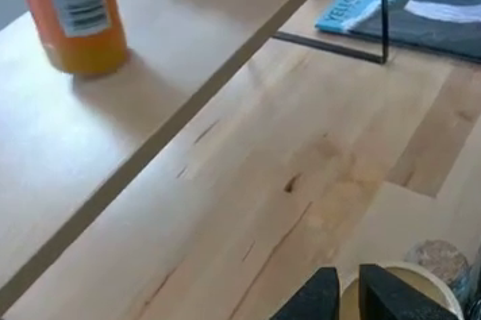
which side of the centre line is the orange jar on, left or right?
left
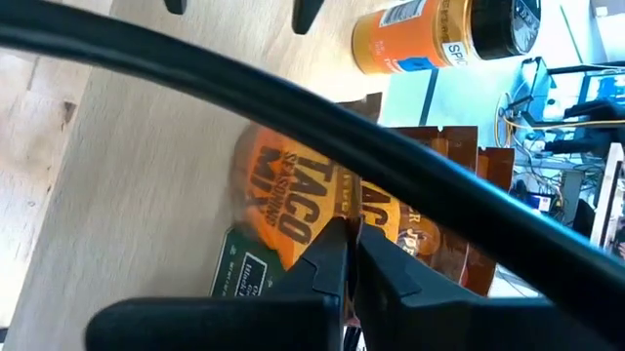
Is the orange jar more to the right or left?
right
